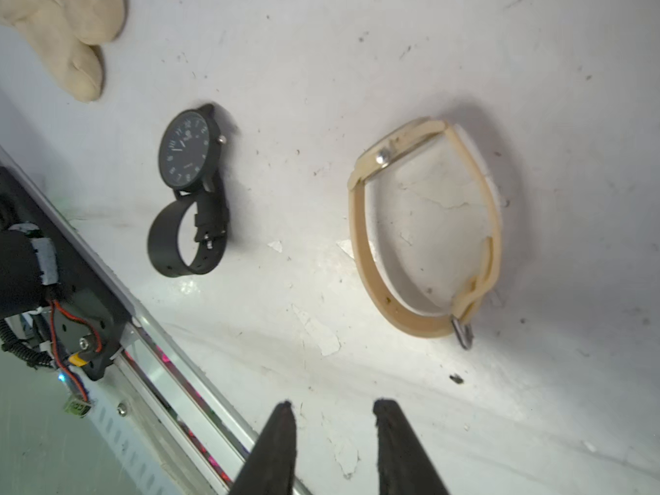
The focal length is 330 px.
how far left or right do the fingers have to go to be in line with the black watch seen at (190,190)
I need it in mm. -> Should be 74 mm to the left.
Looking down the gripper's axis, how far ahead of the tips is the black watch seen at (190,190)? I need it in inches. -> About 3.8 in along the axis.
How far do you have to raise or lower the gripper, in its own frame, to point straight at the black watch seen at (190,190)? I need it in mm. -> Go 30 mm up.
